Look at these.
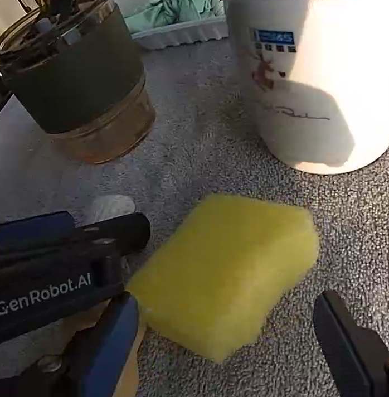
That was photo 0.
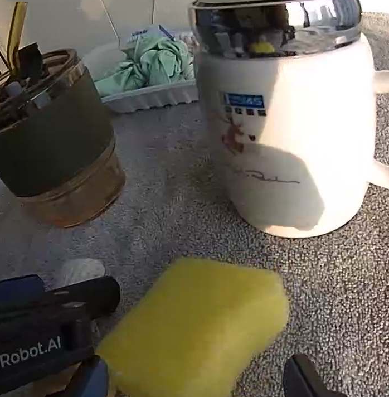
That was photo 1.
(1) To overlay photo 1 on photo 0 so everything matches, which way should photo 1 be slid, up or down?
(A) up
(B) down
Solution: A
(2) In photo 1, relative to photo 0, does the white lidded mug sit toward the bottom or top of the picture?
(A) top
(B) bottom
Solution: B
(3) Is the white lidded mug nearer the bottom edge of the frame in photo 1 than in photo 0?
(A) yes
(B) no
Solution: A
